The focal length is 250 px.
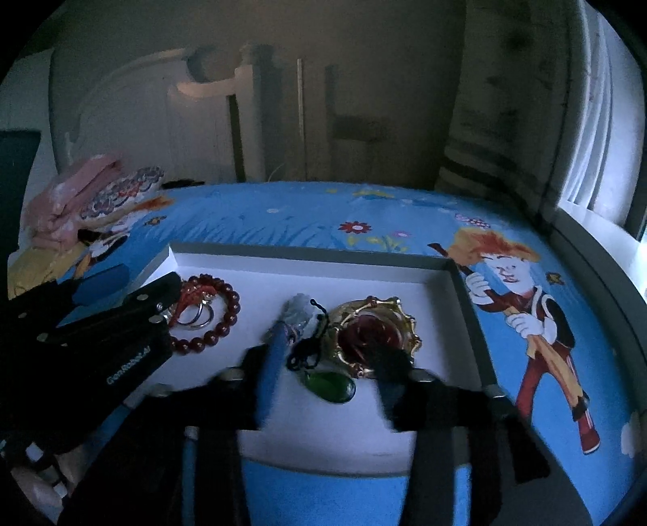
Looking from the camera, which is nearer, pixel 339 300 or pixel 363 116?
pixel 339 300

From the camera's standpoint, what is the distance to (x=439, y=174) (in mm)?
614

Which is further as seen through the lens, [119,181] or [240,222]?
[119,181]

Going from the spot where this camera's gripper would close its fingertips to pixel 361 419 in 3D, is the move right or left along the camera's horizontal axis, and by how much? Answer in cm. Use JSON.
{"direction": "right", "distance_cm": 2.1}

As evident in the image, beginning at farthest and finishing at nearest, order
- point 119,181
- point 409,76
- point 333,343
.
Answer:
point 119,181 → point 409,76 → point 333,343

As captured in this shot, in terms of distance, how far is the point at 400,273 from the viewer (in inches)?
8.68

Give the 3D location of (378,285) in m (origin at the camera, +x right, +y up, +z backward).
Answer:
(0.048, -0.016, -0.223)

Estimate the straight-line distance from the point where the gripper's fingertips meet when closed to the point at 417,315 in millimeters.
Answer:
100

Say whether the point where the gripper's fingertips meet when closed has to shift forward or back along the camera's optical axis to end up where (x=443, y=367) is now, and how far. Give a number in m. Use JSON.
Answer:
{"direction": "forward", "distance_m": 0.026}

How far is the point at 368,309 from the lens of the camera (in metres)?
0.179

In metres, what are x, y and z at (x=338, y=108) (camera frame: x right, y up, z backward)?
(0.045, 0.547, -0.732)

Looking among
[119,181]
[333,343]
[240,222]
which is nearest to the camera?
[333,343]

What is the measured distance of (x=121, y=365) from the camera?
64mm

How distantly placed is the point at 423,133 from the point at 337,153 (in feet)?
1.052

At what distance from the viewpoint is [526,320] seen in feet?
0.605

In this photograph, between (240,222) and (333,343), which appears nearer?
(333,343)

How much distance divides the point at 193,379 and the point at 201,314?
6.1 cm

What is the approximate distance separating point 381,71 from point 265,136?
48.1 centimetres

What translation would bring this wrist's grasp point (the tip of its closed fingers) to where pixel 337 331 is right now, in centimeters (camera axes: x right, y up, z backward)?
(0.7, -0.7, -3.5)

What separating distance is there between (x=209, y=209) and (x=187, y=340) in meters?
0.259

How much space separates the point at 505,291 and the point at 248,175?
911mm

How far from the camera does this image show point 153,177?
2.233 ft

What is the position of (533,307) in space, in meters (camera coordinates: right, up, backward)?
(0.224, -0.043, -0.196)

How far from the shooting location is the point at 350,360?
0.147 m

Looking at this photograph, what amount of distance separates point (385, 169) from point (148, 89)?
1085 mm

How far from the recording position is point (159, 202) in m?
0.410

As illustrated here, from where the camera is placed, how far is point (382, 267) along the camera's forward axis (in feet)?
0.722
